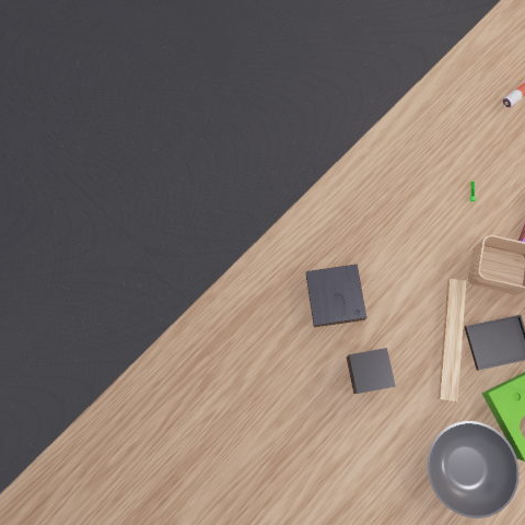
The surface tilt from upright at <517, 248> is 2 deg.
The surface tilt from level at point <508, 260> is 0 deg.
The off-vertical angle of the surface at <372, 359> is 90 deg.
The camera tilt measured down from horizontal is 75 deg.
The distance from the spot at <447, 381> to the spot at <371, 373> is 12 centimetres.
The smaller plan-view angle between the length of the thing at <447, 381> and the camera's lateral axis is 80 deg.
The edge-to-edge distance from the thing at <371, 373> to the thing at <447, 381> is 7 centimetres.
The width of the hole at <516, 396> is 1 centimetre.
